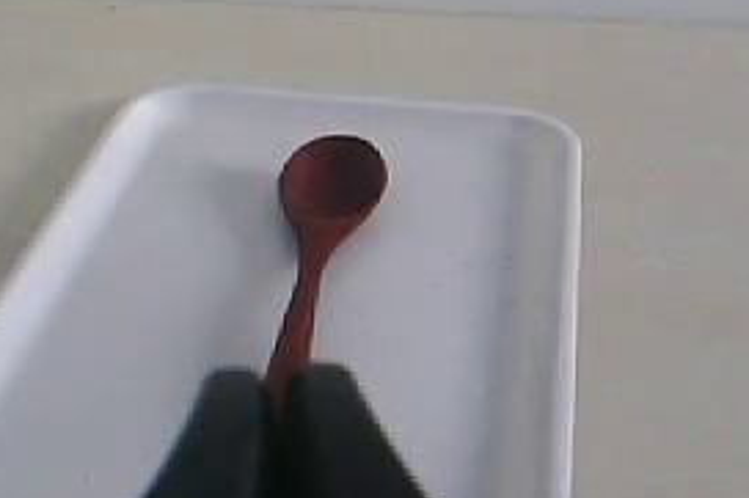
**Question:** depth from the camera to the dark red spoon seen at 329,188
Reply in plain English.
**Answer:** 0.524 metres from the camera.

